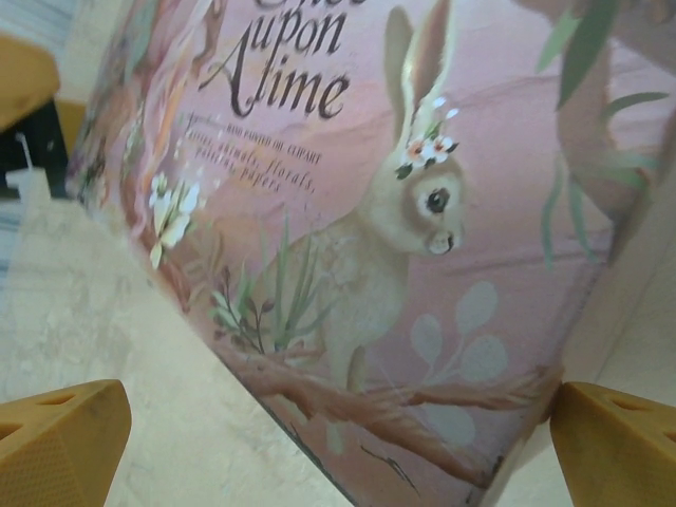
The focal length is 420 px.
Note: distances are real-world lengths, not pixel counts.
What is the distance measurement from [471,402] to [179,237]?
102 mm

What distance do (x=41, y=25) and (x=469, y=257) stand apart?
0.830m

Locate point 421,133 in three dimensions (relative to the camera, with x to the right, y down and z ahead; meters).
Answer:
(0.016, -0.022, 0.078)

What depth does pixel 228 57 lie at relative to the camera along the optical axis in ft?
0.432

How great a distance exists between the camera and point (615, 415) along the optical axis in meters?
0.075

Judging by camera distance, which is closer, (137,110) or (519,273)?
(519,273)

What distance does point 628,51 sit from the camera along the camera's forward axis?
0.199 feet

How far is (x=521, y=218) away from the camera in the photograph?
6.5 cm

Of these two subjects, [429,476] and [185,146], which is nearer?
[429,476]

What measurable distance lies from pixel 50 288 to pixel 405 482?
521mm

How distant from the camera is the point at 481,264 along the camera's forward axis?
0.068 metres

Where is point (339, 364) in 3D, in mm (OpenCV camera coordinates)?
(1, 23, 85)

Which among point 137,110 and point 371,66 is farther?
point 137,110

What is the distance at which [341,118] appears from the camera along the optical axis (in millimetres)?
93

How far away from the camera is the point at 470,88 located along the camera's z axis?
74 millimetres

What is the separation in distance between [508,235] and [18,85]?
0.164 meters

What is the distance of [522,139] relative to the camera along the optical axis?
0.220 feet
